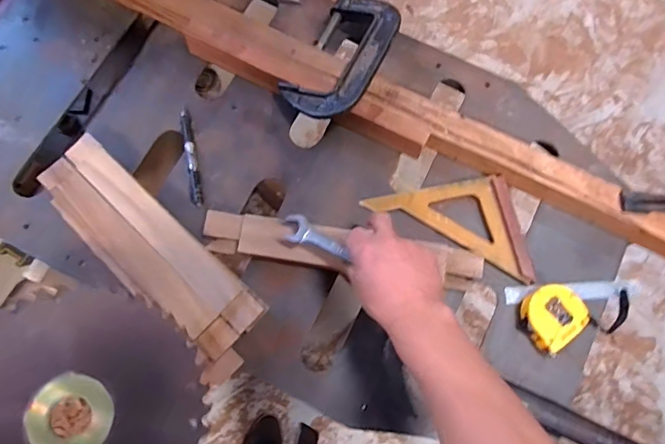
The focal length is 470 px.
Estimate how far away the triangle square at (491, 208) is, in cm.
59.4
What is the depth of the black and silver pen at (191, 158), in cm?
60.5
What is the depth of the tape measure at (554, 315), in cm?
55.9
